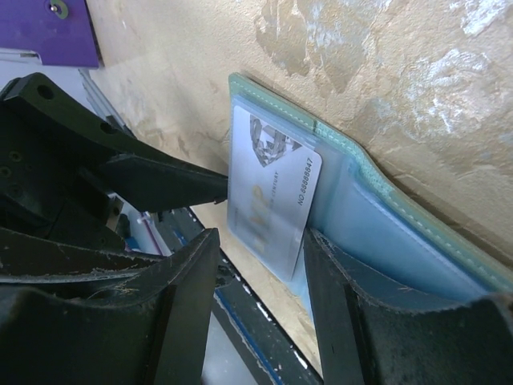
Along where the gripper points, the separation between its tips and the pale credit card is 1.8 centimetres.
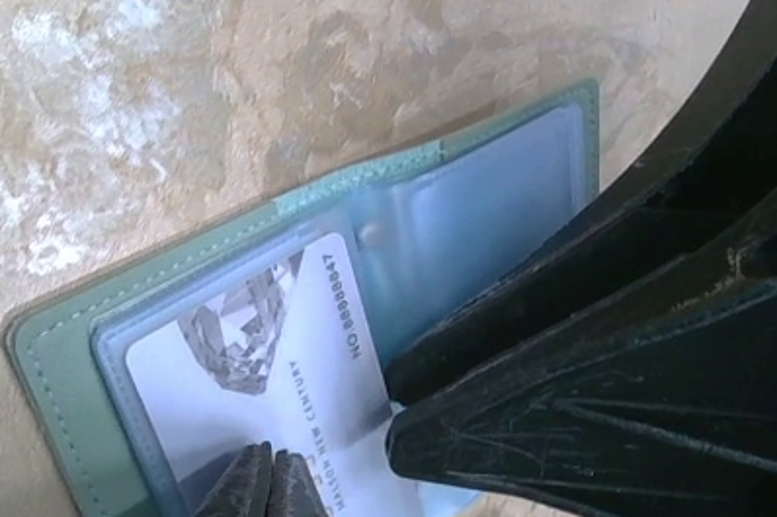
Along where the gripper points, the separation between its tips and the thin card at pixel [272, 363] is 1.9 centimetres.
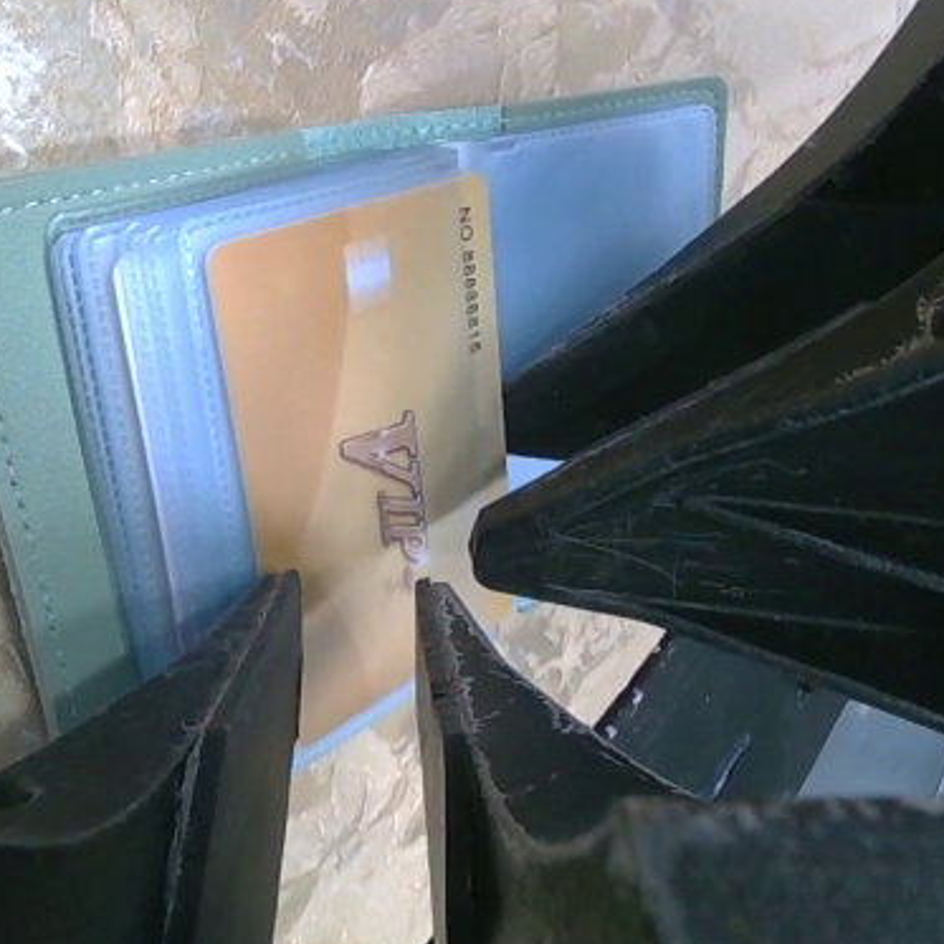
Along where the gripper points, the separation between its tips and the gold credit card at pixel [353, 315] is 3.4 centimetres.
